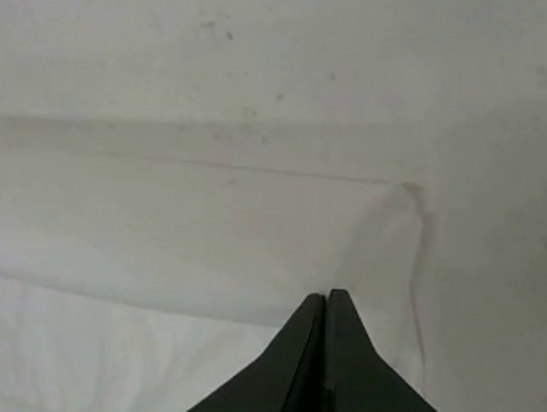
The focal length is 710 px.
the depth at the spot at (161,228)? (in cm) 25.1 cm
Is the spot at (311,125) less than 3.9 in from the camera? no
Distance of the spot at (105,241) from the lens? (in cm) 27.1 cm
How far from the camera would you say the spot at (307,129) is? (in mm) 204 mm
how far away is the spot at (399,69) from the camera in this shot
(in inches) 7.2 in
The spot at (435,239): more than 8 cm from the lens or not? yes
